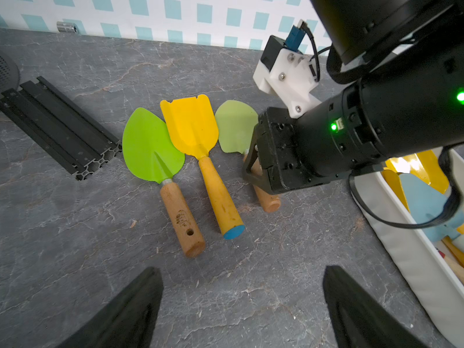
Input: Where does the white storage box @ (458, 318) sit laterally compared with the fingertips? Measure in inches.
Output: Right 8.6 in
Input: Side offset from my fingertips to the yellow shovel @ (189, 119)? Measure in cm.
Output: Left 7.3 cm
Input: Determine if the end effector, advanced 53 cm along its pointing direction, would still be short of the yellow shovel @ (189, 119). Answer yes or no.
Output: No
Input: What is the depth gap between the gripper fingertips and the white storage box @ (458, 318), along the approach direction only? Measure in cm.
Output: 4.8 cm
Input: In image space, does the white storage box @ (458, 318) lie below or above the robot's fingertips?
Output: Below
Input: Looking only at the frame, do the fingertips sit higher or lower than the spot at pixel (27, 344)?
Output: Higher
